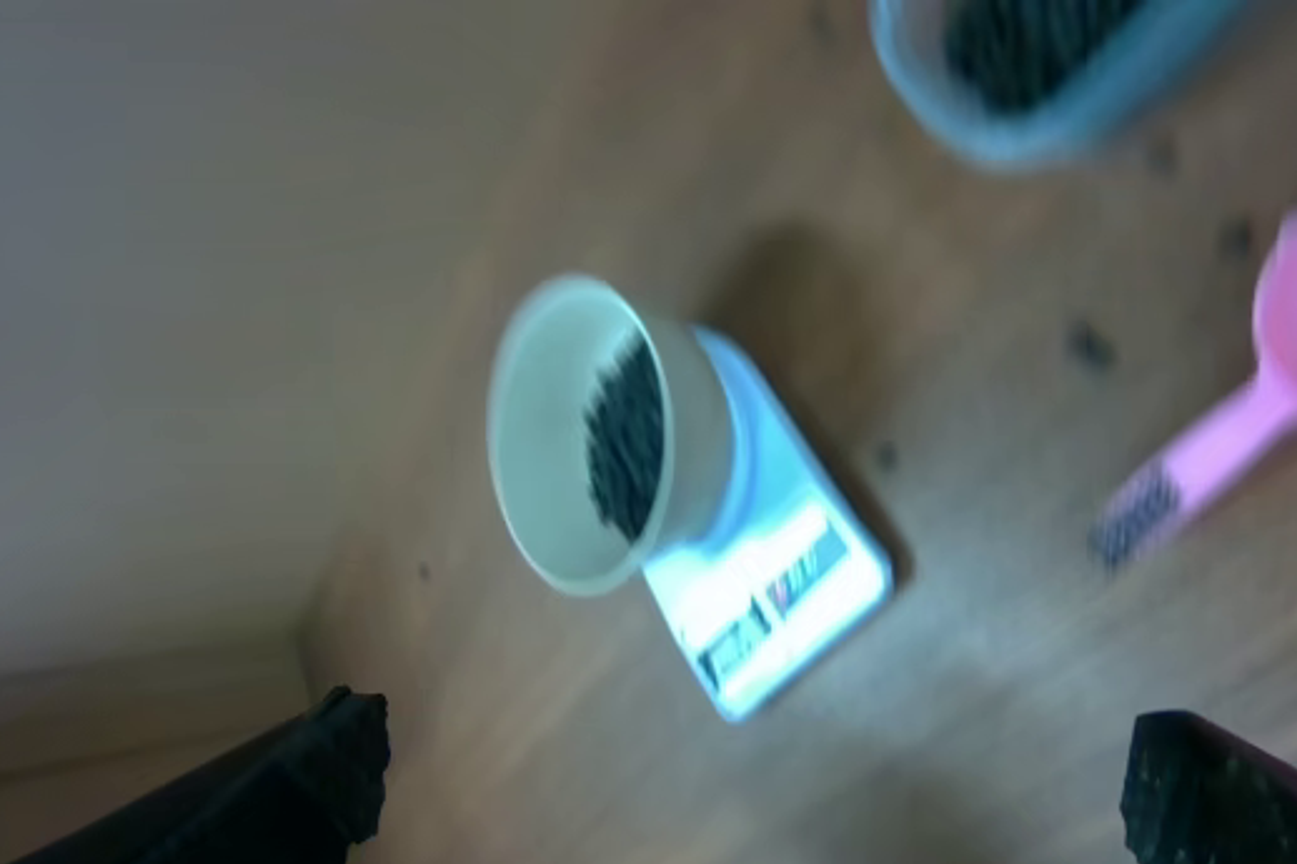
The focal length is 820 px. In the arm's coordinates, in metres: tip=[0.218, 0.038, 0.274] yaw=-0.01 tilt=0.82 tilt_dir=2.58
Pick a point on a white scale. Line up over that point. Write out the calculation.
White scale: at (769, 587)
Going straight down, the gripper lands at: (1266, 527)
Offset right in the picture ≈ -0.236 m
Offset up in the picture ≈ -0.054 m
Picture right, in the arm's axes = (cos(yaw), sin(yaw)) = (cos(-0.01), sin(-0.01)) = (1.000, -0.010)
Picture up, in the arm's axes = (-sin(yaw), cos(yaw)) = (0.010, 1.000)
Move = offset right * picture right + offset up * picture up = -0.236 * (1.000, -0.010) + (-0.054) * (0.010, 1.000) = (-0.237, -0.052) m
New position = tip + move = (0.218, 0.038) + (-0.237, -0.052) = (-0.019, -0.014) m
Length of the move = sqrt((-0.237)^2 + (-0.052)^2) = 0.243 m
Already lined up (within 0.02 m)? 0.243 >= 0.02, so no
